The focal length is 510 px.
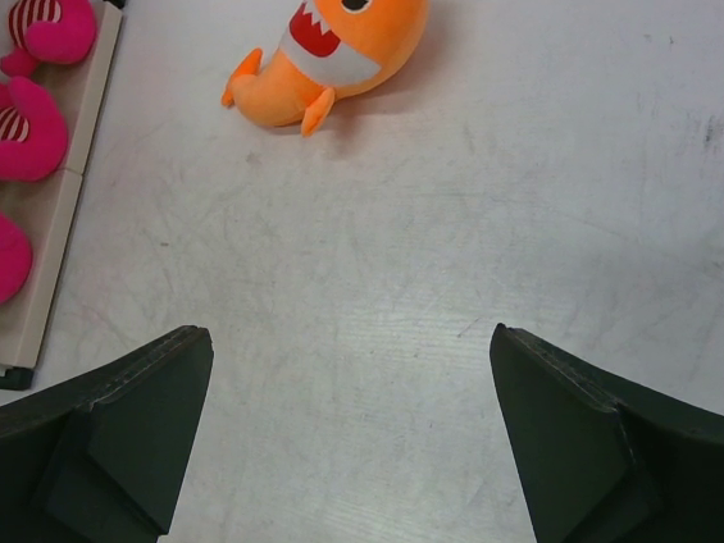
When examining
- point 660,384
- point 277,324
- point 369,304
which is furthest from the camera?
point 277,324

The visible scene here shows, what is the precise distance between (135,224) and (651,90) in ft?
1.64

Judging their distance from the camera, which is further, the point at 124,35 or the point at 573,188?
the point at 124,35

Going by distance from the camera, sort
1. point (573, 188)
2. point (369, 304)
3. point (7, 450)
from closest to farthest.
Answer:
point (7, 450), point (573, 188), point (369, 304)

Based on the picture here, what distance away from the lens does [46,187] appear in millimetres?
577

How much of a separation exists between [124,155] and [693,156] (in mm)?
560

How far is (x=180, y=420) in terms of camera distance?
0.12 metres

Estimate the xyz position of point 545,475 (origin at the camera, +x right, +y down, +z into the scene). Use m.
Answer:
(0.040, 0.045, 0.110)

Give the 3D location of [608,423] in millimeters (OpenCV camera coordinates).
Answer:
(40, 25, 82)

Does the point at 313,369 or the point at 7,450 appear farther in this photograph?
the point at 313,369

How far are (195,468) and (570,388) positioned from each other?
421 millimetres

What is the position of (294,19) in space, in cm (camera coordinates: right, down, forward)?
(-5.7, -21.2, 41.9)

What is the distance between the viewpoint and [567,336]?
35.1cm

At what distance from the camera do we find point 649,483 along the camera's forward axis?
72mm

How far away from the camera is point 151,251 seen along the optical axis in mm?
526

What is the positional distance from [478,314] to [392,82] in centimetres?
22.7

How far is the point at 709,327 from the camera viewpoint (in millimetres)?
320

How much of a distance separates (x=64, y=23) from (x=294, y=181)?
0.36m

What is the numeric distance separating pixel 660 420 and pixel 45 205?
0.65 metres

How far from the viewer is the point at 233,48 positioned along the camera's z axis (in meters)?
0.55

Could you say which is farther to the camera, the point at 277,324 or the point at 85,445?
the point at 277,324

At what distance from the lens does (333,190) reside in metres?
0.46

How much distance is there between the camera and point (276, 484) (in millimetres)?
408
